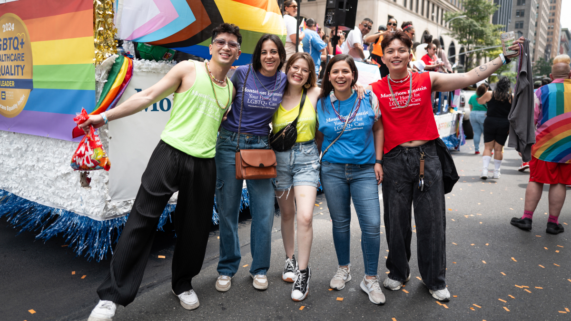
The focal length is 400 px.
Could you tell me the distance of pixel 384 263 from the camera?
3836mm

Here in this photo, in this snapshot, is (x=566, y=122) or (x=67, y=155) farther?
(x=566, y=122)

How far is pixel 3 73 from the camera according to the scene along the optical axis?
431 centimetres

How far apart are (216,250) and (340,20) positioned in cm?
597

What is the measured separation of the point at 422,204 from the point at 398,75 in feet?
3.34

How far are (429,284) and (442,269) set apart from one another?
0.15 meters

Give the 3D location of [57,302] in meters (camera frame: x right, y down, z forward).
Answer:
(-1.69, 1.05, 2.99)

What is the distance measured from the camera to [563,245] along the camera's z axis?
4492mm

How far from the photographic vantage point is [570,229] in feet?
16.5

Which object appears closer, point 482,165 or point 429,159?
point 429,159

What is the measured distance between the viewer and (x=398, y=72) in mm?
3049

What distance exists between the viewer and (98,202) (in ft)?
11.4

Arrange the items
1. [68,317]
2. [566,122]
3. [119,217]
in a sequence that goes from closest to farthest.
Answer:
[68,317], [119,217], [566,122]

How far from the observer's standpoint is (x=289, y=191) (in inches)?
128

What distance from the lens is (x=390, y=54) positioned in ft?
9.90

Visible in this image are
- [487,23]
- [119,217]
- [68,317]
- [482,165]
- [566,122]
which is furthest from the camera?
[487,23]

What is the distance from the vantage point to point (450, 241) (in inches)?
178

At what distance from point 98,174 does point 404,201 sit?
8.43 feet

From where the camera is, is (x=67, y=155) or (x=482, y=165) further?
(x=482, y=165)

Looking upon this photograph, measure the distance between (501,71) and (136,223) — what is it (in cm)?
5578

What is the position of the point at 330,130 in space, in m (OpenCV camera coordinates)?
(0.35, -0.23, 3.11)

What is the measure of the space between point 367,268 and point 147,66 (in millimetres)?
2629

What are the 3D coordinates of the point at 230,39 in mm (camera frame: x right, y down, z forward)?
(-395, -870, 2904)
